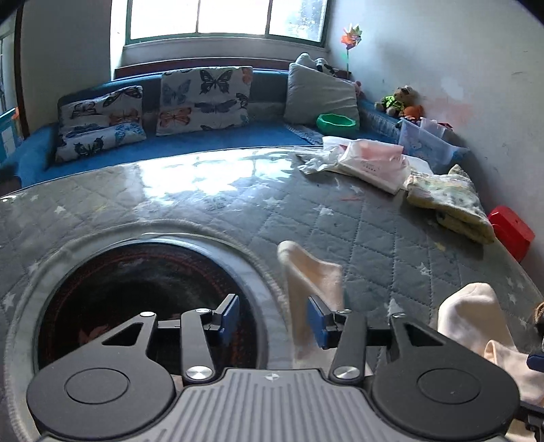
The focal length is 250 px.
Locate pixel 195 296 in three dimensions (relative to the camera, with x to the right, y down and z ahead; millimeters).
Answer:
(-74, 60, 226)

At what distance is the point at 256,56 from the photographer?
202.5 centimetres

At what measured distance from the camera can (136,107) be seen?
49.83 inches

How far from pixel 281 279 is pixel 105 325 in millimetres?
181

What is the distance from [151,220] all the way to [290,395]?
29.9 cm

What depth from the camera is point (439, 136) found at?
1.194 meters

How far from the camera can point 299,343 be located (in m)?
0.200

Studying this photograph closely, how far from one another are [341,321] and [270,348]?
0.387 feet

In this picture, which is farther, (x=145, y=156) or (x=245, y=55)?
(x=245, y=55)

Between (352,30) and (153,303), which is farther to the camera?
(352,30)

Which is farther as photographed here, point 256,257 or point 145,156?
point 145,156

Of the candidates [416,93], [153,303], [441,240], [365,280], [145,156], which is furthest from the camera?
[416,93]

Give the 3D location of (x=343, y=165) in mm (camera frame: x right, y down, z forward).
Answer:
(124, -121, 426)

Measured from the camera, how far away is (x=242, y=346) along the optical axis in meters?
0.195

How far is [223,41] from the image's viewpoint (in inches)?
72.43

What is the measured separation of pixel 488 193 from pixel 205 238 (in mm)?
1679

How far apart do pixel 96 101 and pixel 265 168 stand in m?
1.481

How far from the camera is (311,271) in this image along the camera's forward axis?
25.9 cm

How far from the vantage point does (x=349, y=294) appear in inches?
9.64

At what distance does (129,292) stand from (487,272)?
485 millimetres

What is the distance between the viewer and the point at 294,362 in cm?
18.7

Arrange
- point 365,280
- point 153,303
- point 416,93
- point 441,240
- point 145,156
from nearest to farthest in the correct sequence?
point 153,303 → point 365,280 → point 441,240 → point 145,156 → point 416,93

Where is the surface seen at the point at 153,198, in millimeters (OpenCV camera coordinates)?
(-173, -49, 331)
